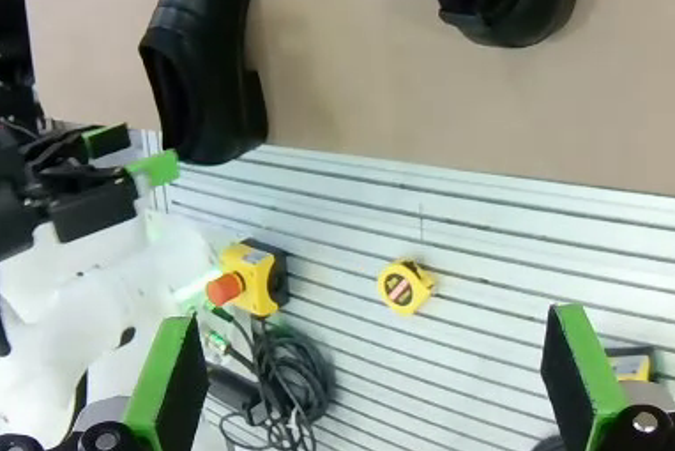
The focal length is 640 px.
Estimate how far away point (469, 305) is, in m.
0.674
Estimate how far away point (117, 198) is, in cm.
42.5
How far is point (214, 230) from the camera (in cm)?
92.1
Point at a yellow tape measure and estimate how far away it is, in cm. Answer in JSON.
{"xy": [405, 283], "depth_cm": 69.7}
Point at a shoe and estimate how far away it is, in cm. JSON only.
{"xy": [205, 89], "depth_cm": 52.7}
